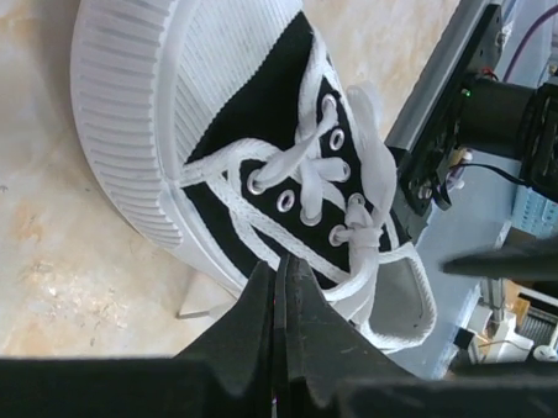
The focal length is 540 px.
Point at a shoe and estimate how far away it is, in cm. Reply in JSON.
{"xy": [241, 155], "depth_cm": 17.8}
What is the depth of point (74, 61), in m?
0.15
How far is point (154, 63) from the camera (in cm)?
14.4
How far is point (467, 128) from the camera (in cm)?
45.6
